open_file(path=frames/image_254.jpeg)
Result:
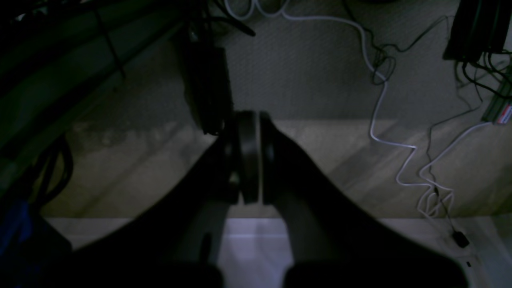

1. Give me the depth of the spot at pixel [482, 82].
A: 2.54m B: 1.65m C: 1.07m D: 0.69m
D
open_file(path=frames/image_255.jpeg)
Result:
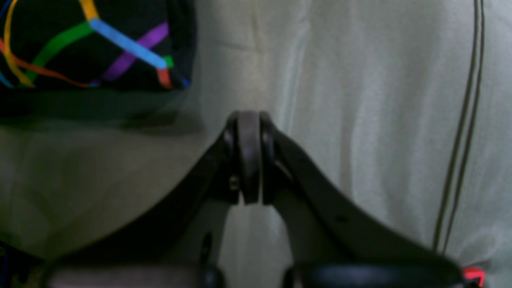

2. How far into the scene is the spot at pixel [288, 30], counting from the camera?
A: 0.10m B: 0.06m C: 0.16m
C
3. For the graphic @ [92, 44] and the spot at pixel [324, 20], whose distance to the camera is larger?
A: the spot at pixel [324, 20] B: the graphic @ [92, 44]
A
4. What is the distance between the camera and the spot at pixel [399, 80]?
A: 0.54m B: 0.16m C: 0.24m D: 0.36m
B
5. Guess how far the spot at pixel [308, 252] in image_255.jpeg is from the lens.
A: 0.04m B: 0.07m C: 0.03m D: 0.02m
B
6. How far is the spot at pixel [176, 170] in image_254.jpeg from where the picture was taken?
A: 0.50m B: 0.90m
B
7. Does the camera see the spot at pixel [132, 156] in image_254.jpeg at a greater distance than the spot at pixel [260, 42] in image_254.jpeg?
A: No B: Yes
B
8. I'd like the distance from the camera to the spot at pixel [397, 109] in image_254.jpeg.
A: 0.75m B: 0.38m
A
